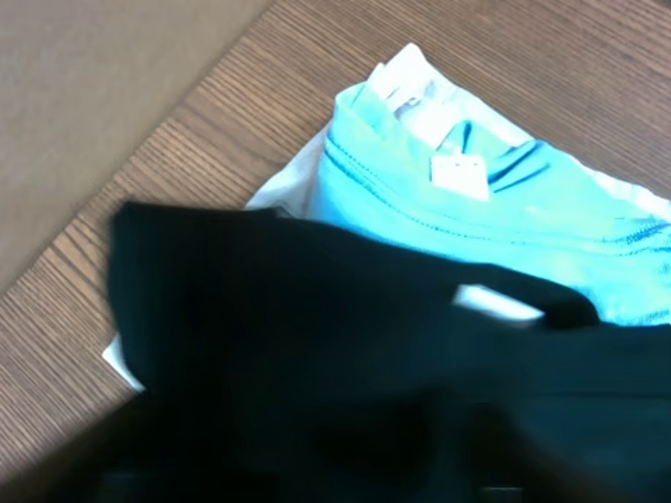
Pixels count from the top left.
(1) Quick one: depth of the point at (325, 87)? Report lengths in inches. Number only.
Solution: 12.9
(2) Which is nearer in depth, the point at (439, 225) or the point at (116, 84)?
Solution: point at (439, 225)
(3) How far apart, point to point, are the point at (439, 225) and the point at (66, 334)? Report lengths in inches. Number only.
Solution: 10.0
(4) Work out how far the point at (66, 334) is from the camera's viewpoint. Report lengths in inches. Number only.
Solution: 11.7
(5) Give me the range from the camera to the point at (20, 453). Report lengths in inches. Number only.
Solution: 11.1
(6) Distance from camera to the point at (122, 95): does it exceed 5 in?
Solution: Yes.
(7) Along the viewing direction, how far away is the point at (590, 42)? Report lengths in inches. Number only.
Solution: 12.8
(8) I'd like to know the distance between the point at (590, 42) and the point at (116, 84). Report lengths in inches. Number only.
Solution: 12.7
